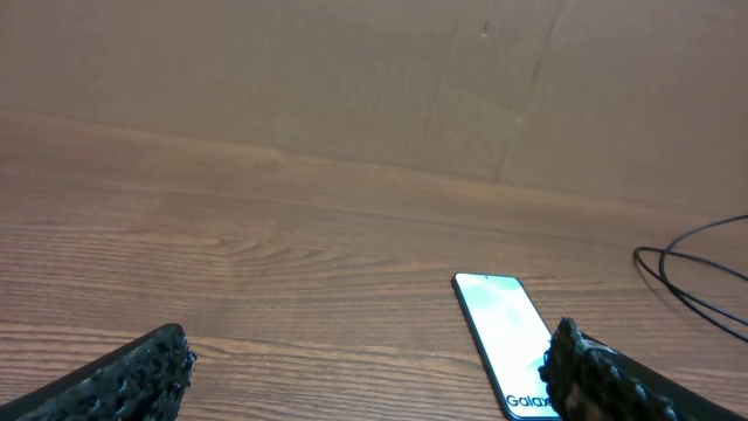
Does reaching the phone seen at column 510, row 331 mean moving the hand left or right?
right

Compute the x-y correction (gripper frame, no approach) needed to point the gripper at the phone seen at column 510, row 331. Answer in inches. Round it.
right by 5, down by 7

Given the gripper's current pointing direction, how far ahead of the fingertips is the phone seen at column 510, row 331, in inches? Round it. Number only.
7

